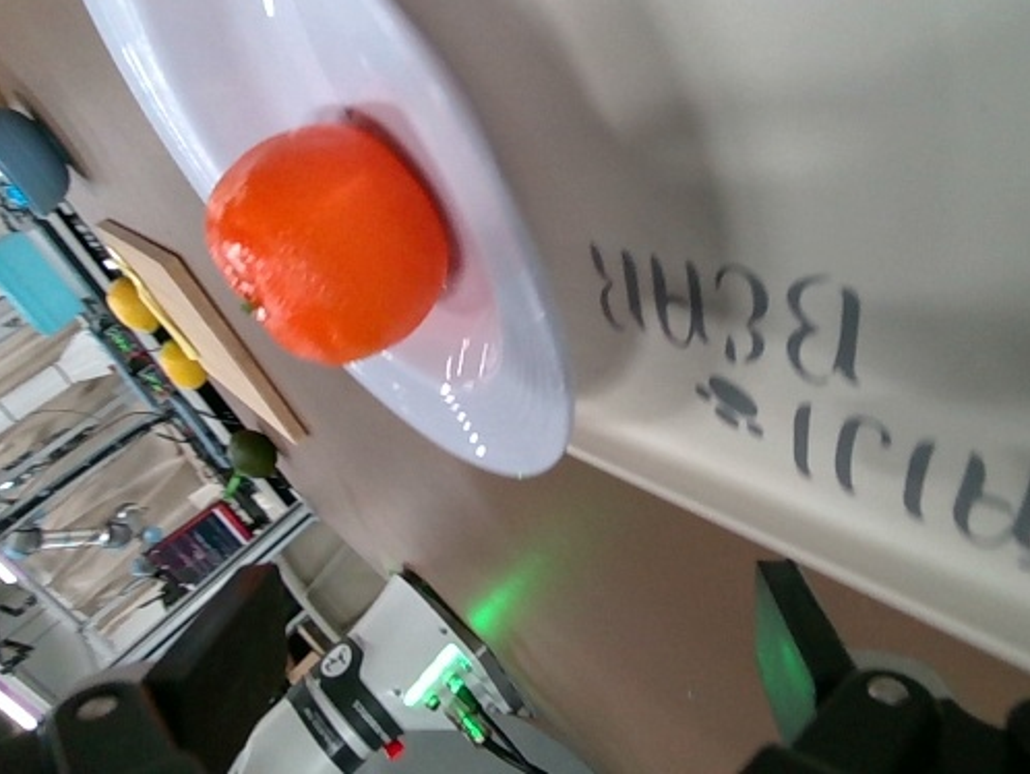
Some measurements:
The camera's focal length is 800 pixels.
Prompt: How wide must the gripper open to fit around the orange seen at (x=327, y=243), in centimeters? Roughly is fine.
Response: 6 centimeters

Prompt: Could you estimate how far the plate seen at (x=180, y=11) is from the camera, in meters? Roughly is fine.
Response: 0.26 meters

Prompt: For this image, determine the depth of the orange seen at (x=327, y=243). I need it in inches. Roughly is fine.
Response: 9 inches

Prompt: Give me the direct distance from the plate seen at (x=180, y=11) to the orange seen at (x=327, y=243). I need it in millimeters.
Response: 100 millimeters

